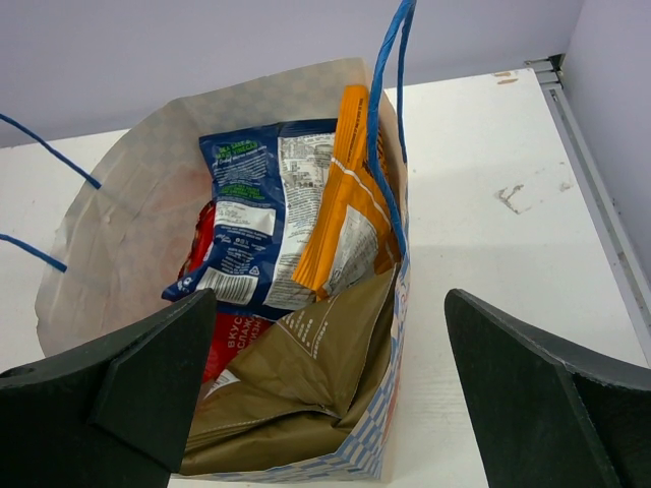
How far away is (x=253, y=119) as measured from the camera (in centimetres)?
34.6

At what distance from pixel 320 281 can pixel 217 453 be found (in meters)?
0.110

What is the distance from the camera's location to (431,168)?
584mm

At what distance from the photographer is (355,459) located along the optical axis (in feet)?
0.679

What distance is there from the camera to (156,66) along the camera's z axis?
0.684 m

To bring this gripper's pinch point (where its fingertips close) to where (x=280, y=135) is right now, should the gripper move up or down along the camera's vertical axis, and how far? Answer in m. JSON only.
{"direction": "up", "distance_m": 0.117}

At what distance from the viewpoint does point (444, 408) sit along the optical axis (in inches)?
16.54

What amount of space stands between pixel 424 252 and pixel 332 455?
0.375 meters

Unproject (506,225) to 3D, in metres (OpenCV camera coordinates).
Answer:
(0.222, -0.032, 0.514)

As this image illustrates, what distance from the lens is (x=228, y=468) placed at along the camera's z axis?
0.646ft

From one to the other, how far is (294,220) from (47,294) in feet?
0.569

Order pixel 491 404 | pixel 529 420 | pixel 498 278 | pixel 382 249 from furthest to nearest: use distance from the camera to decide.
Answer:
pixel 498 278, pixel 382 249, pixel 491 404, pixel 529 420

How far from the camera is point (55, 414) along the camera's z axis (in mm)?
64

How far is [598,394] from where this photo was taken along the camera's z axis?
0.210ft

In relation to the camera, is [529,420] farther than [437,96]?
No

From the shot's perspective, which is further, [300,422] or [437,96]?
[437,96]

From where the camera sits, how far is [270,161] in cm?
33.2

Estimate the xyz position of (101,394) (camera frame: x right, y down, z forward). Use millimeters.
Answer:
(-45, 28, 76)

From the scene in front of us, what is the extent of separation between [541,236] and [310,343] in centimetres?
36.9

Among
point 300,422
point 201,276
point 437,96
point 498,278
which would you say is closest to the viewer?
point 300,422

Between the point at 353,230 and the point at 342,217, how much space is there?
1.2 cm

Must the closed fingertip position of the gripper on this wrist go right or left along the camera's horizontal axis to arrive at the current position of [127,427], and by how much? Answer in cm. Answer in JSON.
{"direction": "left", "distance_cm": 4.4}

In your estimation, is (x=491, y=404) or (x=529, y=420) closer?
(x=529, y=420)

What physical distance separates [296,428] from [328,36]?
0.612m

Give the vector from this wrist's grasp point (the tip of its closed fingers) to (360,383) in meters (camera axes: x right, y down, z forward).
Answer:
(0.017, 0.059, 0.080)

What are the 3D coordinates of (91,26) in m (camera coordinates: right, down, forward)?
(-0.385, -0.354, 0.627)

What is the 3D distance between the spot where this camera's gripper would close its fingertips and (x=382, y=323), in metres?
0.087
